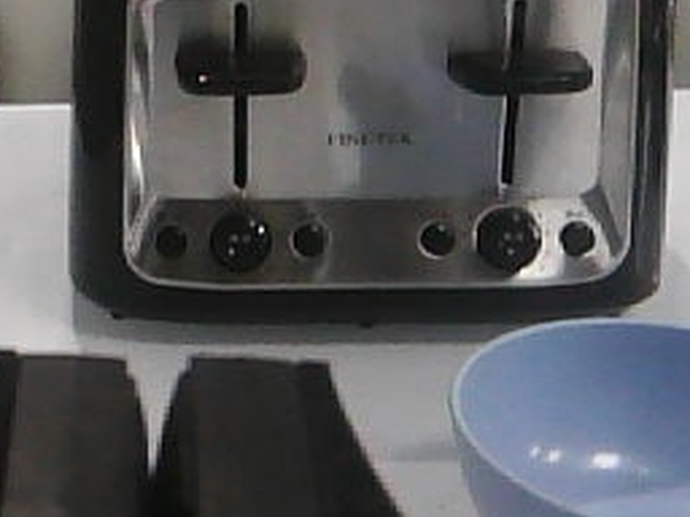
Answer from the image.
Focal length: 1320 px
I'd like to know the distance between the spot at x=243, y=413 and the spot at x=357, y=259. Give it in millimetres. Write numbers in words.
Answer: four hundred seventy-four millimetres
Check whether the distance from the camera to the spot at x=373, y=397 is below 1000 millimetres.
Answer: yes
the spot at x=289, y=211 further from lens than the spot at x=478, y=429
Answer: yes
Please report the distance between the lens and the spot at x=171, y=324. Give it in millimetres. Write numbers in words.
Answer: six hundred one millimetres
